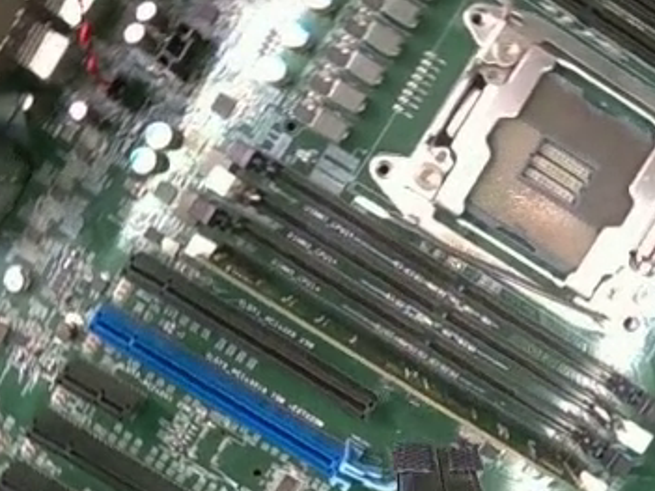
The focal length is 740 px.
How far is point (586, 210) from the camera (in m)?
0.235
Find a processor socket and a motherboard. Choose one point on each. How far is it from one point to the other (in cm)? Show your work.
Processor socket: at (553, 168), depth ≈ 23.5 cm
Motherboard: at (349, 210), depth ≈ 23.2 cm
Offset across the image ≈ 6.6 cm
Depth offset = 23.5 - 23.2 = 0.3 cm
Straight-line distance = sqrt(offset across the image^2 + depth offset^2) = sqrt(6.6^2 + 0.3^2) = 6.6 cm
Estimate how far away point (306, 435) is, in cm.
23.4
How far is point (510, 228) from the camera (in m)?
0.234
